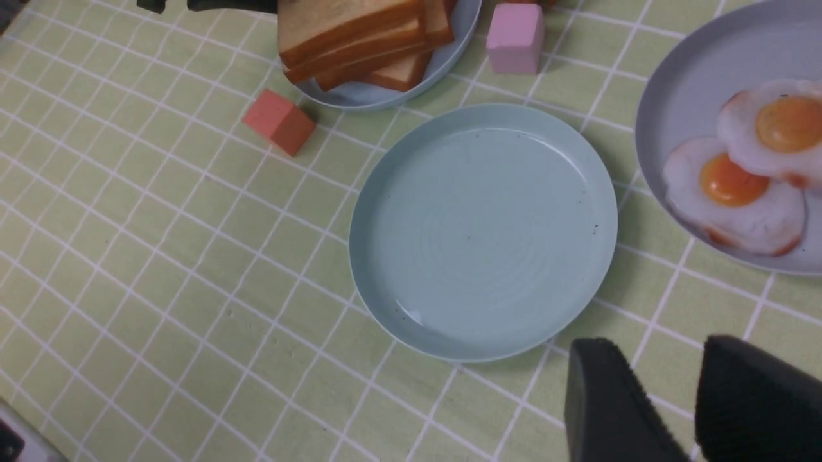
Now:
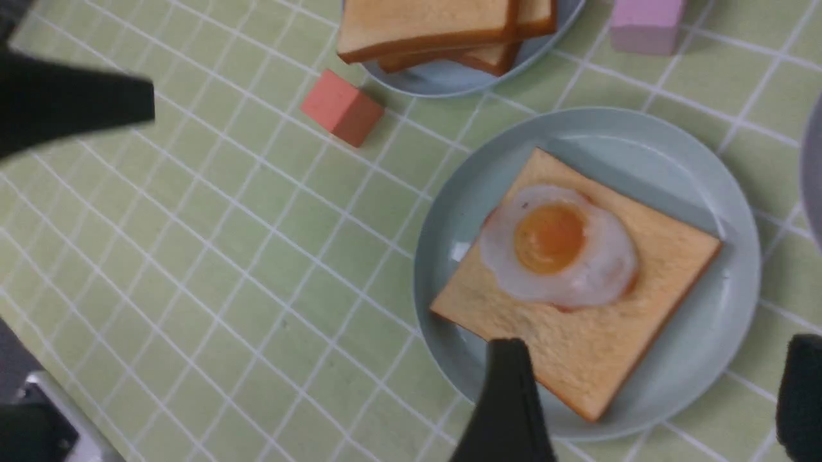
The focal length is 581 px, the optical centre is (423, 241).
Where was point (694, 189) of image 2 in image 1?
[563, 166]
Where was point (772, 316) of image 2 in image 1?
[630, 254]
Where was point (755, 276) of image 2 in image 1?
[609, 222]
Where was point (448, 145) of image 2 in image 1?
[371, 149]
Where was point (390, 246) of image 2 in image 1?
[323, 233]
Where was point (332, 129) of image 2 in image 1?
[272, 135]
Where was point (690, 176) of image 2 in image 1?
[560, 157]
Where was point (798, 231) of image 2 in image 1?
[640, 190]
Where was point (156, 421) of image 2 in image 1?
[103, 416]
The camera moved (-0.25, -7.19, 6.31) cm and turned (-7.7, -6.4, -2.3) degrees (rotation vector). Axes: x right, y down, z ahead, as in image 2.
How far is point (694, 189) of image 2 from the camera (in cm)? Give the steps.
In image 1: (563, 166)
Lens distortion: small
Corrected for the turn = (563, 166) rotated by (7.7, 6.4, 2.3) degrees = (644, 88)
Disparity in y = 88 − 189 = -101 px
Pixels from centre = 88 − 241 = -153 px
Depth = (focal length × move down − pixels from centre × move ahead) / disparity = (581 × (-7.19) − (-153) × 6.31) / (-101) = (-4177.39 − (-965.43)) / (-101) = -3211.96 / (-101) = 31.8 cm
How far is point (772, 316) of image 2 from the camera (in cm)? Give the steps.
In image 1: (630, 254)
Lens distortion: small
Corrected for the turn = (630, 254) rotated by (7.7, 6.4, 2.3) degrees = (709, 184)
Disparity in y = 184 − 316 = -132 px
Pixels from centre = 184 − 241 = -57 px
Depth = (focal length × move down − pixels from centre × move ahead) / disparity = (581 × (-7.19) − (-57) × 6.31) / (-132) = (-4177.39 − (-359.67)) / (-132) = -3817.72 / (-132) = 28.9 cm
